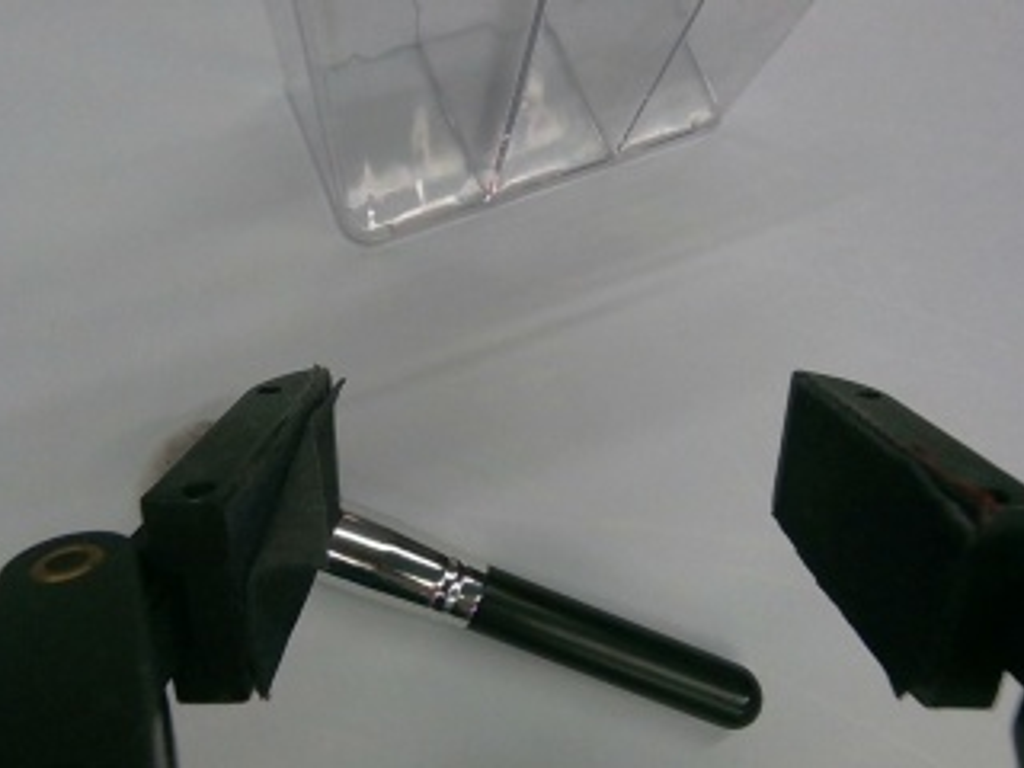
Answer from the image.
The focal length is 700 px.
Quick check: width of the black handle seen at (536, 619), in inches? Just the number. 0.6
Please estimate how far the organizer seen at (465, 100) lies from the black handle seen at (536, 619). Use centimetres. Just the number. 12.2
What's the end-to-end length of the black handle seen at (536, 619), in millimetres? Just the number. 76
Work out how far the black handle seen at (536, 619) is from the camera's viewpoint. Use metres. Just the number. 0.171
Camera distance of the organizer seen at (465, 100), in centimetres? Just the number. 14.6
